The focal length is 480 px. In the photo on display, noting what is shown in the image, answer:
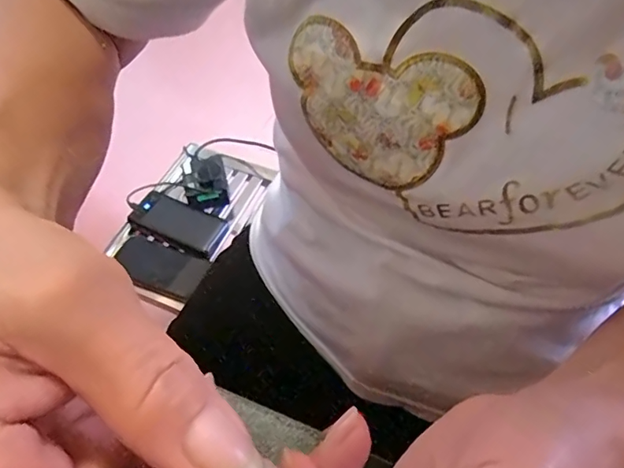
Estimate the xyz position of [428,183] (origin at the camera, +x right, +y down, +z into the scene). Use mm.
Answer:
(60, -26, 251)

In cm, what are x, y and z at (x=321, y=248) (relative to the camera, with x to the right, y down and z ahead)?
(0.7, 1.0, 34.9)

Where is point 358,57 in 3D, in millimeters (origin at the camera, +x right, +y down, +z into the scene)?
(22, -85, 233)

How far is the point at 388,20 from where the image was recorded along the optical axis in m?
0.224

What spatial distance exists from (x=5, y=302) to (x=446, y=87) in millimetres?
196

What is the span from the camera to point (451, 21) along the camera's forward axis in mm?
219

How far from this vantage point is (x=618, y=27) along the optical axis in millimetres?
197

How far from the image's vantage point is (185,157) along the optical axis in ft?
2.962

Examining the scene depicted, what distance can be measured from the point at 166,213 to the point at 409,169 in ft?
2.037

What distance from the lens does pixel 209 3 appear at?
0.974ft

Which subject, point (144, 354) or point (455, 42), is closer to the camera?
point (144, 354)

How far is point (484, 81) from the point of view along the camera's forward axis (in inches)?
8.81

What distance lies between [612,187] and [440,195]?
0.076m

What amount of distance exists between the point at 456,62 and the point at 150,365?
0.188 metres

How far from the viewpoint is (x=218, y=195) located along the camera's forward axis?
80.2 cm

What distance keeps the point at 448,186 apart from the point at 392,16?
0.281 ft

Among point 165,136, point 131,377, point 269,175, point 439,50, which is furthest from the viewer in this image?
point 165,136

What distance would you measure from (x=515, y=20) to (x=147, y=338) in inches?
7.85

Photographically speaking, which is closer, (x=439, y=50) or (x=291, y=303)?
(x=439, y=50)

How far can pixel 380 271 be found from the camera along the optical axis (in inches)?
12.35

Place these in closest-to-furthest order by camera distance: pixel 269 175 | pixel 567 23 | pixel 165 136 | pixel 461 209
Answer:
pixel 567 23
pixel 461 209
pixel 269 175
pixel 165 136

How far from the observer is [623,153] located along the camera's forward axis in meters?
0.207
